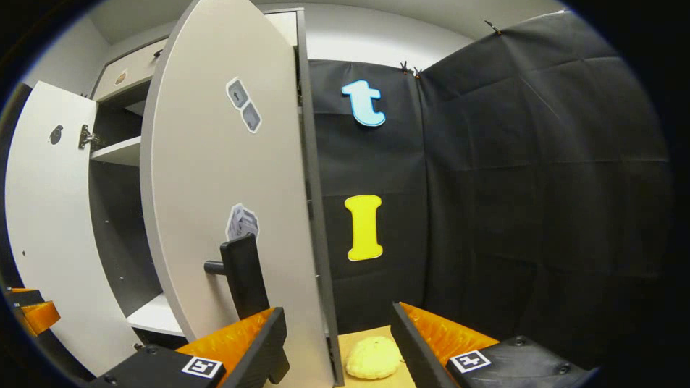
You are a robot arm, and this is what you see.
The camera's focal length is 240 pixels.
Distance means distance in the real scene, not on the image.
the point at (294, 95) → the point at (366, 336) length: 94.8 cm.
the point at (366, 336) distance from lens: 76.7 cm.
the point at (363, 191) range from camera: 101.4 cm.
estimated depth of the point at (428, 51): 119.1 cm.
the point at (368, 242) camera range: 101.4 cm.
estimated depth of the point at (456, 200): 92.7 cm.
